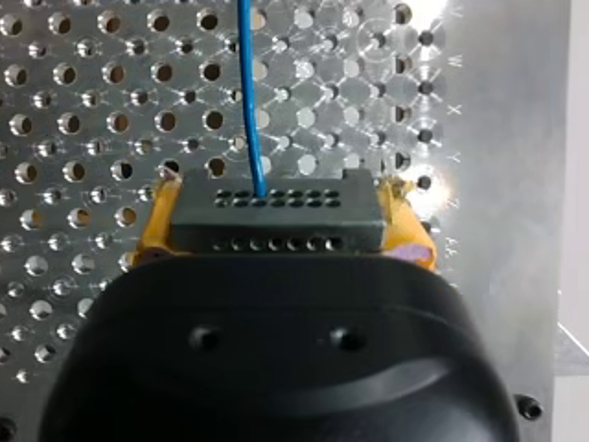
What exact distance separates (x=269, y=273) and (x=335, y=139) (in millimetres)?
164

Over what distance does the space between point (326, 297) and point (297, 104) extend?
0.554 ft

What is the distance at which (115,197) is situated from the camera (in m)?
0.234

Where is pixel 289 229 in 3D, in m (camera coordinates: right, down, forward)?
(-0.001, 0.002, 0.104)

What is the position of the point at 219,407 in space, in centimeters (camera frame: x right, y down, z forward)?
(-0.9, 2.1, 6.2)

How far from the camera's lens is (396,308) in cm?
7.7

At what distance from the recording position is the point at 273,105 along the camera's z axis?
0.235 meters

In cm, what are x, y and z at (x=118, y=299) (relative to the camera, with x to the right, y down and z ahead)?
(-2.5, 1.1, 7.8)

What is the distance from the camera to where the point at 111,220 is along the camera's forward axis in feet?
0.771

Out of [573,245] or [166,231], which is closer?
[166,231]

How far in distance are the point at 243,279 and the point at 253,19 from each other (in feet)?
0.571

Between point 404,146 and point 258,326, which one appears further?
point 404,146

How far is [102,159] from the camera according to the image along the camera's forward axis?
0.231m

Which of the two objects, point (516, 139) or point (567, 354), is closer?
point (516, 139)

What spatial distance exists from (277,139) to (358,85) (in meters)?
0.041

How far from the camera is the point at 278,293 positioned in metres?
0.078

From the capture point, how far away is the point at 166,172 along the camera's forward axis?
0.232 metres

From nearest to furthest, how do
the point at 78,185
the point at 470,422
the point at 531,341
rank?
the point at 470,422, the point at 78,185, the point at 531,341

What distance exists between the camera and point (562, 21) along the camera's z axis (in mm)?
241

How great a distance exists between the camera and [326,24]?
232mm

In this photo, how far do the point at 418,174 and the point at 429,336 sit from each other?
18.0cm

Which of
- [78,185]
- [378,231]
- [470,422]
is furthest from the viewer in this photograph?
[78,185]
